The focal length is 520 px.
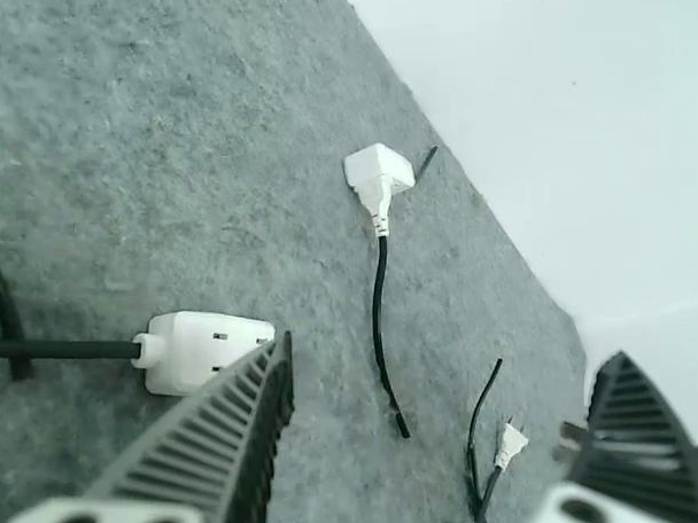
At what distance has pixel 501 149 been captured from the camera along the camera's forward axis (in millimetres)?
516

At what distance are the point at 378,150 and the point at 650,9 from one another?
0.811 feet

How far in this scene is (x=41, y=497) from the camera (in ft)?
0.477

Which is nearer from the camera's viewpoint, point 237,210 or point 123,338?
point 123,338

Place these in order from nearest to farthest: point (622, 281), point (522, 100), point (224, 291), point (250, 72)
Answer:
point (224, 291)
point (250, 72)
point (522, 100)
point (622, 281)

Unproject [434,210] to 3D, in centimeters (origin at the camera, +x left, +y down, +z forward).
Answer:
(-7.5, -4.5, 45.3)

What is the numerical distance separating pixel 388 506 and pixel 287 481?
3.25 inches

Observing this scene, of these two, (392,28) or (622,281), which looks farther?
(622,281)

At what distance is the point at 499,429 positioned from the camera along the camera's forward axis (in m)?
0.442

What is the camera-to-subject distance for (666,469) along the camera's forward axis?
8.2cm

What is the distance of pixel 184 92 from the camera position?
9.26 inches

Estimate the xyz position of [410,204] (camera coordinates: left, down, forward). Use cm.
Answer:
(-4.9, -4.5, 41.3)

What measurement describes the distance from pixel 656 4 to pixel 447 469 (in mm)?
370

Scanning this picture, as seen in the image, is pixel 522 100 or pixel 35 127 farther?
pixel 522 100

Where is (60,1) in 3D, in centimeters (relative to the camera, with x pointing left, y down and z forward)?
(10.9, -9.8, 19.3)

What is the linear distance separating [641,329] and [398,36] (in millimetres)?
523

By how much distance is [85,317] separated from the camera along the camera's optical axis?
170 millimetres

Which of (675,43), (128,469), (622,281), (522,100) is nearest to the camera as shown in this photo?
(128,469)

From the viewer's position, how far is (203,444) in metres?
0.084

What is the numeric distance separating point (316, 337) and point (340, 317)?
0.028 m

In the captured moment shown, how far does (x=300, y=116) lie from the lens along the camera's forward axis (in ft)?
1.024

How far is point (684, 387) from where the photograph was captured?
0.644m

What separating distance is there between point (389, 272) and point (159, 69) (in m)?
0.194
